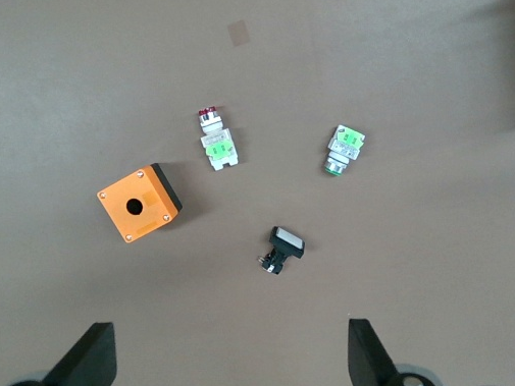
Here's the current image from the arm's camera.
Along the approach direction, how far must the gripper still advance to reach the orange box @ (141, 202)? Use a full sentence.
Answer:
The approach depth from the fingertips to the orange box @ (141, 202) is about 13.5 in.
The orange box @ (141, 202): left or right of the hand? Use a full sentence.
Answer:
To center on the orange box @ (141, 202), the arm must translate left.
